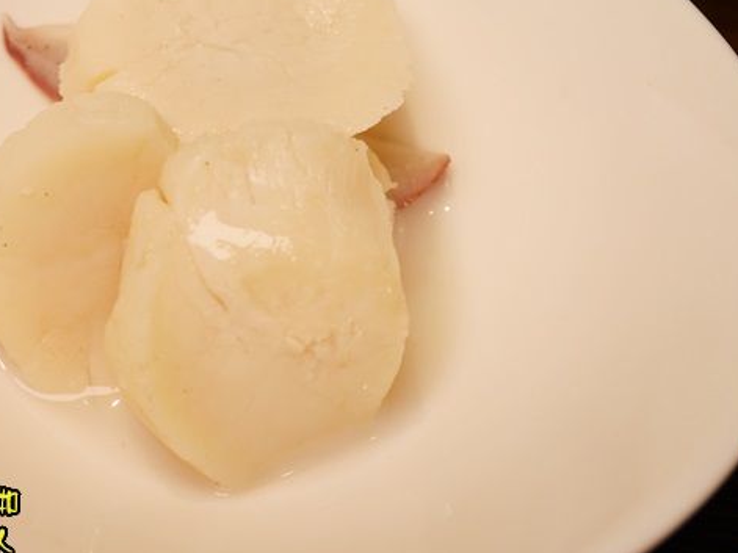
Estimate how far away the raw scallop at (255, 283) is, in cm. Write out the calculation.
Endpoints: (255, 124), (255, 482)
Physical size ≈ 5.2 cm
Apparent size = 482 − 124 = 358 px
Focal length ≈ 1210 px
Distance from the camera = focal length × physical size / apparent size = 1210 × 5.2 / 358 = 17.6 cm
